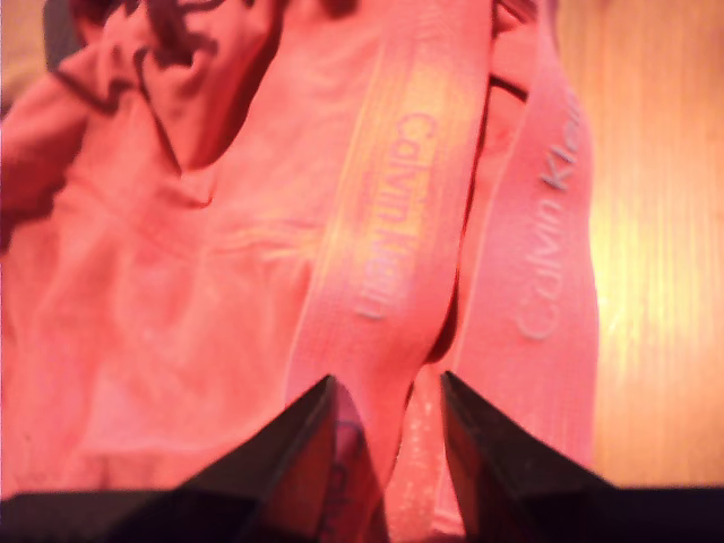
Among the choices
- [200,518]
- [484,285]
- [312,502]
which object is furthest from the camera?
[484,285]

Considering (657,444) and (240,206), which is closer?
(657,444)

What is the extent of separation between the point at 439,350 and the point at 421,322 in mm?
11

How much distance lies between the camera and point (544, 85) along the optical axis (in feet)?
0.511

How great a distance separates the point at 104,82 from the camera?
0.181 m

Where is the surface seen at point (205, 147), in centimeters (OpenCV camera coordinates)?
(-6.4, -5.1, 19.4)

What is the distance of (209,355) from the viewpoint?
16.7 cm

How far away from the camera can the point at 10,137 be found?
0.174 m

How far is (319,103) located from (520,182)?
8.0 cm

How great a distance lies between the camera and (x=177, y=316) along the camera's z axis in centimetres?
17.8

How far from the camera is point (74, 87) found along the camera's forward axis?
0.588 feet

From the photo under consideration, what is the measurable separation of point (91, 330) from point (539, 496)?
6.48 inches

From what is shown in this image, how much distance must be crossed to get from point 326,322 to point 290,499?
5.1cm

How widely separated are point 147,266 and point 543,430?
0.470 ft

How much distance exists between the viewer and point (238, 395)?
0.158 meters

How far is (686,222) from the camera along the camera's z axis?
0.148m

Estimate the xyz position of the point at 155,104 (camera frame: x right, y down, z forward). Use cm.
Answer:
(-7.9, -6.4, 18.5)

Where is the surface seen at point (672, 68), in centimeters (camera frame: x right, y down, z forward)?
(9.4, -6.7, 16.1)

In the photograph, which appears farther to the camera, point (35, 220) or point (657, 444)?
point (35, 220)

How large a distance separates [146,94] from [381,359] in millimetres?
134

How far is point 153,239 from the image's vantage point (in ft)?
0.615

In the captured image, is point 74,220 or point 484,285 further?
point 74,220

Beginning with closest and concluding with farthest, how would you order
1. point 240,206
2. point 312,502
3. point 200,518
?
point 200,518, point 312,502, point 240,206
